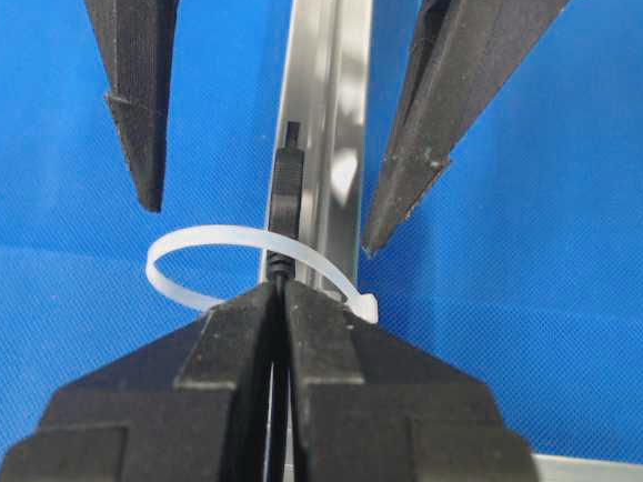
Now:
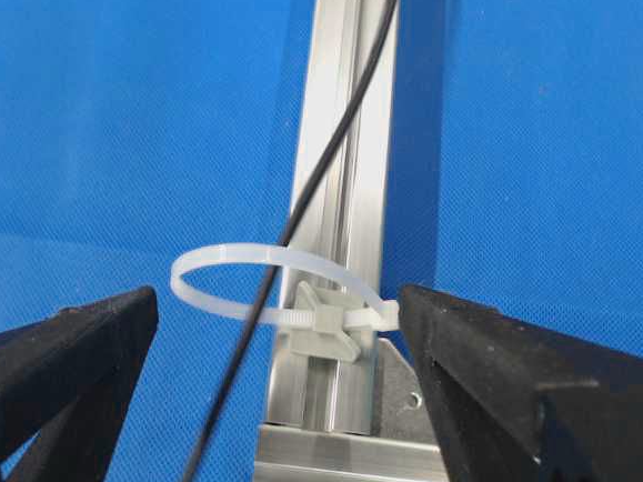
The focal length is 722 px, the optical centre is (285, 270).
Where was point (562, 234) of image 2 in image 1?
[540, 240]
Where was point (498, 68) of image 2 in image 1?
hidden
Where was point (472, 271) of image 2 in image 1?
[452, 276]
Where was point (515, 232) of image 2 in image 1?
[494, 238]
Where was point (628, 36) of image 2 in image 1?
[597, 53]
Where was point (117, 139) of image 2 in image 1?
[97, 151]
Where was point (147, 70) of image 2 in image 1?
hidden
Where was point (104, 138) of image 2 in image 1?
[84, 150]
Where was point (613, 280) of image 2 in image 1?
[592, 283]
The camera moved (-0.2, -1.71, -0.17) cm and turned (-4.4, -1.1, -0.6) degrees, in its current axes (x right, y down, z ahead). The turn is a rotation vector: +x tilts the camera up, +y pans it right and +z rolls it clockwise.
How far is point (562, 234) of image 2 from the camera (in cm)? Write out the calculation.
Same point in image 1: (540, 240)
Lens distortion: small
Without the rotation = (540, 240) rotated by (4.4, 1.1, 0.6) degrees = (558, 187)
Disparity in y = 187 − 234 = -47 px
Pixels from centre = 187 − 270 = -83 px
Depth = (focal length × move down − pixels from centre × move ahead) / disparity = (722 × (-1.71) − (-83) × (-0.17)) / (-47) = (-1234.62 − 14.11) / (-47) = -1248.73 / (-47) = 26.6 cm
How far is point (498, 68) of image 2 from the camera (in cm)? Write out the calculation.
Same point in image 1: hidden, so can't triangulate
Depth ≈ 28.5 cm
